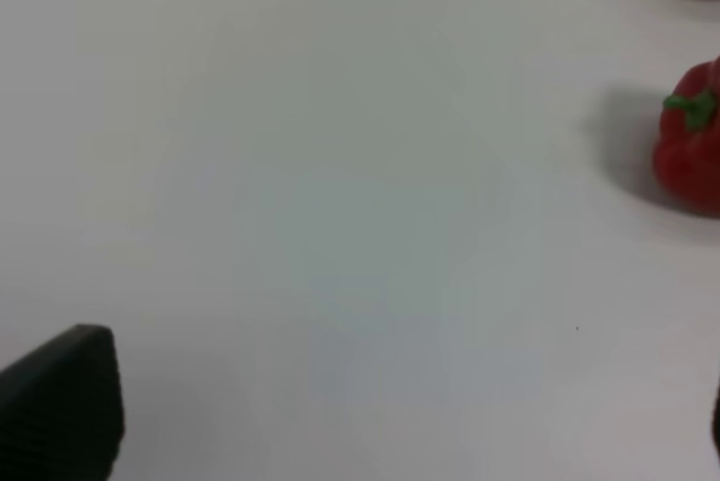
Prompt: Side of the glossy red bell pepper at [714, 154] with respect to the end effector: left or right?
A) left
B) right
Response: B

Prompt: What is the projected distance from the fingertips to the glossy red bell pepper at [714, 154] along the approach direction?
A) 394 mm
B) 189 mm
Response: B

